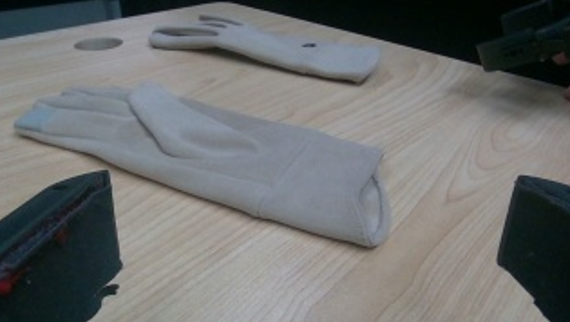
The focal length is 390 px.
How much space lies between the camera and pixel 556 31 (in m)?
0.277

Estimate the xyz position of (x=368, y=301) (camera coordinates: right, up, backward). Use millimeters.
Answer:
(33, -57, -157)

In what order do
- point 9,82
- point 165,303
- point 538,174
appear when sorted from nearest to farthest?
point 165,303 → point 538,174 → point 9,82

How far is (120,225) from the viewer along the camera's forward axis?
186mm

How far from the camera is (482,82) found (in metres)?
0.365

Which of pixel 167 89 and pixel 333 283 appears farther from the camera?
pixel 167 89

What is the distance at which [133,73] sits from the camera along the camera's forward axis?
35.3cm

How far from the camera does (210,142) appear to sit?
25.3 cm

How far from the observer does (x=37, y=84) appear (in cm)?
32.4

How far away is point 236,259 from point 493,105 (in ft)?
0.841

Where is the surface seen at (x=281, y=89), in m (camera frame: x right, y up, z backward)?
(-0.003, 0.060, -0.333)

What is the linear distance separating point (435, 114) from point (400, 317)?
195mm

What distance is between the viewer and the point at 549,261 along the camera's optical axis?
0.265 ft

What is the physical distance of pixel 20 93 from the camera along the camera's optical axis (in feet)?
1.012

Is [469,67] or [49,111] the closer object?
[49,111]

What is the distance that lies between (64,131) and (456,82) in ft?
1.065

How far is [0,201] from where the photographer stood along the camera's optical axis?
196mm

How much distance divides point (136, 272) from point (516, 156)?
0.789 ft

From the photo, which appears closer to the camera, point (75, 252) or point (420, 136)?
point (75, 252)

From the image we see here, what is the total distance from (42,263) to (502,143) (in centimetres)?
28.4

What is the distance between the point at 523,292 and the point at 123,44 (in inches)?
16.52

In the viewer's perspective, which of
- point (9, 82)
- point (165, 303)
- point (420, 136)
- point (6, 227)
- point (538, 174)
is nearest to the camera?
point (6, 227)

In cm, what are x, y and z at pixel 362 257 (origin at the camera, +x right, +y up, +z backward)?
(3.5, -4.4, -17.8)
